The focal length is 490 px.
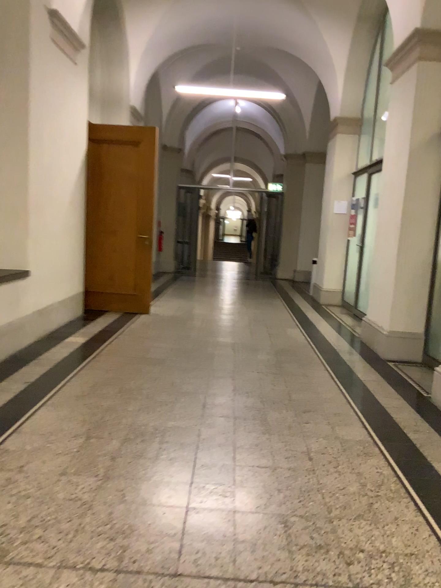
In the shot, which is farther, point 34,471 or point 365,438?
point 365,438

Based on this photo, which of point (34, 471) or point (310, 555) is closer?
point (310, 555)

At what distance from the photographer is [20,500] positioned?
2012 mm

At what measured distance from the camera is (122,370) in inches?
150

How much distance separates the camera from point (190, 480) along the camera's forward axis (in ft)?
7.41

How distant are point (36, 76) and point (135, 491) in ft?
12.0

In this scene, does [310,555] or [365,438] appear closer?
[310,555]

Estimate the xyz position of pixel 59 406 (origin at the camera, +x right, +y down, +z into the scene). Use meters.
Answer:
(-0.99, 0.73, 3.01)

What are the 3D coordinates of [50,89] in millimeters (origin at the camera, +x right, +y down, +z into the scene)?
(-1550, -1815, 4469)

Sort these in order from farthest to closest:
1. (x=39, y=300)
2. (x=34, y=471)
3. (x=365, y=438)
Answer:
1. (x=39, y=300)
2. (x=365, y=438)
3. (x=34, y=471)

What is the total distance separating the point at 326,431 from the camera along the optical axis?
289 cm

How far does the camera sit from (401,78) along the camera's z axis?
468cm

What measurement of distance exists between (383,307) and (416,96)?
2.03 meters

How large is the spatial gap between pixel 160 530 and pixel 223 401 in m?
1.43

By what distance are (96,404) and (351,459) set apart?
157cm

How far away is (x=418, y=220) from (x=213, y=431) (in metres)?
3.06

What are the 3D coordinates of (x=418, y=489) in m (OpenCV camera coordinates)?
(0.93, 0.95, 2.29)

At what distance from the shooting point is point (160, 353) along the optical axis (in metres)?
4.32

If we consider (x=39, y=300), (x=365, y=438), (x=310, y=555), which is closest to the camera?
(x=310, y=555)

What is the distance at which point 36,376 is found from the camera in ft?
11.7

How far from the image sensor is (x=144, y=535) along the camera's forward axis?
1.84m

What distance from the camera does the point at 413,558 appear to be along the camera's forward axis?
180cm

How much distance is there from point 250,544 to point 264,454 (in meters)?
0.74
